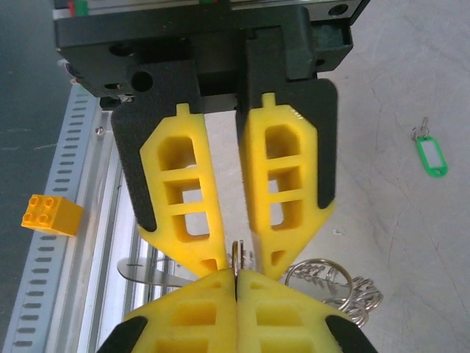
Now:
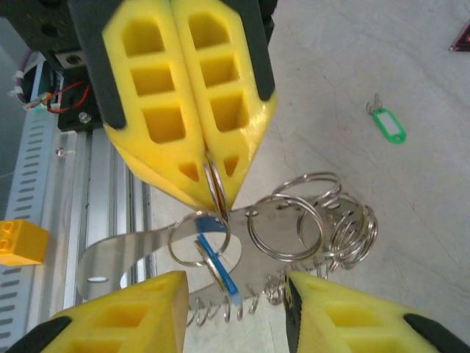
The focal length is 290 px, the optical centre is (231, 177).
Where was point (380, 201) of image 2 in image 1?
[403, 236]
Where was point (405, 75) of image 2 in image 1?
[463, 101]
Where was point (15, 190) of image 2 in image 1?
[56, 161]
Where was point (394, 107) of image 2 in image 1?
[442, 136]
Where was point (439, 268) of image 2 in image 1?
[449, 315]
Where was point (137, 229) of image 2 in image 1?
hidden
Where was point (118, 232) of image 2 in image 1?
hidden
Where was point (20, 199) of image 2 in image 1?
[60, 171]
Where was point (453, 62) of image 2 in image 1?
out of view
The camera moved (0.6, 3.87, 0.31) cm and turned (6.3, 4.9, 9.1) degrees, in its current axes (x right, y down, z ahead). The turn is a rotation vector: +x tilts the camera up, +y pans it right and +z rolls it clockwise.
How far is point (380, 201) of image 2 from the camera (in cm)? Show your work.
In image 1: (403, 236)
Lens distortion: small
Without the rotation = (403, 236) rotated by (-6.3, -4.9, -9.1) degrees = (384, 241)
Disparity in y = 241 - 201 = 40 px
Pixels from centre = 241 - 177 = 64 px
Depth = (focal length × move down - pixels from centre × move ahead) / disparity = (290 × 3.87 - 64 × 0.31) / 40 = (1122.3 - 19.84) / 40 = 1102.46 / 40 = 27.6 cm
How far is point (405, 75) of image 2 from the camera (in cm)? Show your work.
In image 1: (463, 101)
Lens distortion: small
Without the rotation = (463, 101) rotated by (-6.3, -4.9, -9.1) degrees = (408, 107)
Disparity in y = 107 - 75 = 32 px
Pixels from centre = 107 - 177 = -70 px
Depth = (focal length × move down - pixels from centre × move ahead) / disparity = (290 × 3.87 - (-70) × 0.31) / 32 = (1122.3 - (-21.7)) / 32 = 1144 / 32 = 35.8 cm
